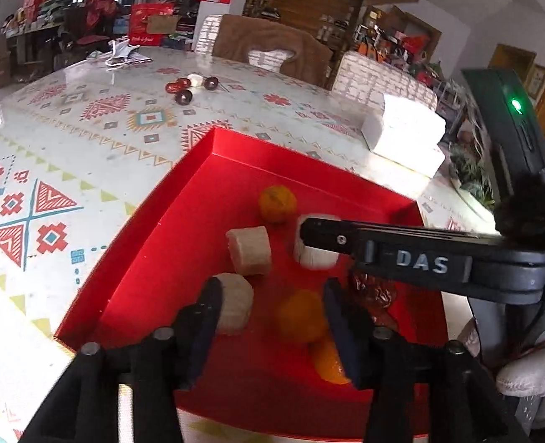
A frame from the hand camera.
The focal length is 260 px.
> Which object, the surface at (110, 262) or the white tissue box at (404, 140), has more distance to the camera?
The white tissue box at (404, 140)
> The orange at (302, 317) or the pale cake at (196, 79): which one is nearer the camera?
The orange
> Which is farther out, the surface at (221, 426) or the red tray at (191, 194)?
The red tray at (191, 194)
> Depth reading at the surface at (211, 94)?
Around 0.388m
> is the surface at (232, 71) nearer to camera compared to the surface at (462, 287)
Nope
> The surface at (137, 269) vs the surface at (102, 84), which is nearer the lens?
The surface at (137, 269)
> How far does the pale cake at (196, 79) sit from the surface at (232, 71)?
Around 0.172m
